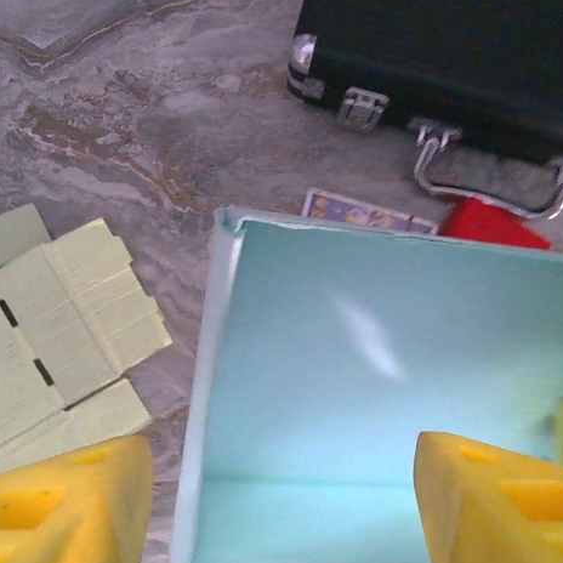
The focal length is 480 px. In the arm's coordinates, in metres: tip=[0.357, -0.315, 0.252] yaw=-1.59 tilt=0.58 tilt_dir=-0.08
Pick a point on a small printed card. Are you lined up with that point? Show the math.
Small printed card: pixel (323, 204)
Where the gripper would land: (272, 407)
Offset right in the image ≈ 0.036 m
Offset up in the image ≈ 0.114 m
Image right, in the arm's axes = (cos(yaw), sin(yaw)) = (cos(-1.59), sin(-1.59)) = (-0.019, -1.000)
Image up, in the arm's axes = (-sin(yaw), cos(yaw)) = (1.000, -0.019)
Move = offset right · image right + offset up · image up = 0.036 · (-0.019, -1.000) + 0.114 · (1.000, -0.019) = (0.113, -0.038) m
Goal = tip + move = (0.357, -0.315) + (0.113, -0.038) = (0.470, -0.353) m
Length of the move = √(0.113² + (-0.038)²) = 0.119 m
Lined up (within 0.02 m)? 0.119 ≥ 0.02, so no
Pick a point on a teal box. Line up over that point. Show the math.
Teal box: pixel (353, 340)
Where the gripper would land: (272, 407)
Offset right in the image ≈ 0.030 m
Offset up in the image ≈ 0.024 m
Image right, in the arm's axes = (cos(yaw), sin(yaw)) = (cos(-1.59), sin(-1.59)) = (-0.019, -1.000)
Image up, in the arm's axes = (-sin(yaw), cos(yaw)) = (1.000, -0.019)
Move = offset right · image right + offset up · image up = 0.030 · (-0.019, -1.000) + 0.024 · (1.000, -0.019) = (0.023, -0.030) m
Goal = tip + move = (0.357, -0.315) + (0.023, -0.030) = (0.380, -0.345) m
Length of the move = √(0.023² + (-0.030)²) = 0.038 m
Lined up already (within 0.02 m)? 0.038 ≥ 0.02, so no
